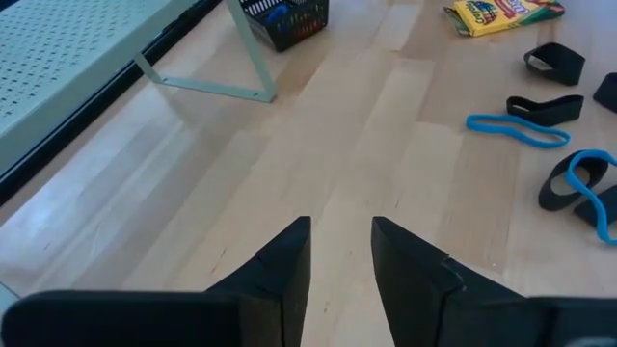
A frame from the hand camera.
If I want the jaws centered on the small yellow card box at 485,17 vertically in the wrist view, how far up or down do I go? Roughly is fine. Answer: up: 11 centimeters
The black basket at 296,24: left or right of the hand? Answer: left
The small yellow card box at 485,17, relative to the gripper: left side or right side? Answer: right
